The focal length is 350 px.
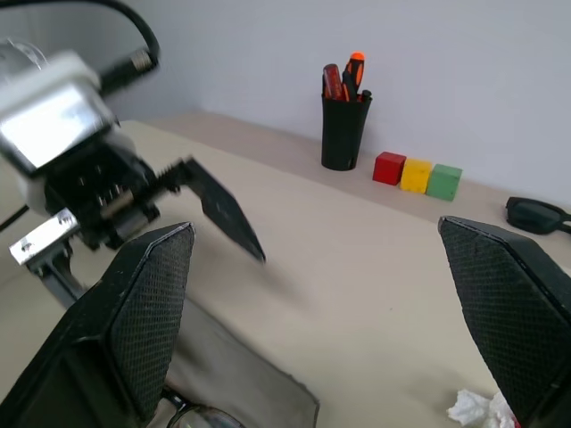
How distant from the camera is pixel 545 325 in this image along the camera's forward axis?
0.06 m

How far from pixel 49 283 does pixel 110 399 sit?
0.432 feet

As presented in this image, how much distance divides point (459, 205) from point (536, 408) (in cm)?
48.0

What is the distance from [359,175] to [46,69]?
0.50 meters

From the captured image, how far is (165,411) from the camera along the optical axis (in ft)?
0.67

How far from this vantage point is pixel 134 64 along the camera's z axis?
0.530 feet

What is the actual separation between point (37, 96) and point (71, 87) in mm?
12

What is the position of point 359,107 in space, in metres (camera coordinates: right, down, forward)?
(0.121, -0.168, 0.548)

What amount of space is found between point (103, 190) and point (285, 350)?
164 mm

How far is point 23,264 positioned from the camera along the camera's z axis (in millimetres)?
159

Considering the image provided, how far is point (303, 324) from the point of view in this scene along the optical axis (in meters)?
0.28

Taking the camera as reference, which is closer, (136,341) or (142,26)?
(136,341)

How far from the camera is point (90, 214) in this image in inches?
6.82

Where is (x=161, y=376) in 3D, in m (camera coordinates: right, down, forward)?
(-0.025, 0.034, 0.074)

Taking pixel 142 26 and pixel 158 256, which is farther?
pixel 142 26

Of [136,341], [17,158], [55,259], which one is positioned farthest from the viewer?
[55,259]

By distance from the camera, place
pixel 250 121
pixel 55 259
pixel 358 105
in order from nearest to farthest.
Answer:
pixel 55 259 → pixel 358 105 → pixel 250 121

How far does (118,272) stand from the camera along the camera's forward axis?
0.07 m

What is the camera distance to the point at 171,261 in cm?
8.4

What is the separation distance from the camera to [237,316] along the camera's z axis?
0.28 metres

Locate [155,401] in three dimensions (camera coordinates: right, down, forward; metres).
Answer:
(-0.026, 0.038, 0.071)

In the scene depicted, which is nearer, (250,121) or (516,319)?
(516,319)

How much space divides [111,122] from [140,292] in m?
0.10
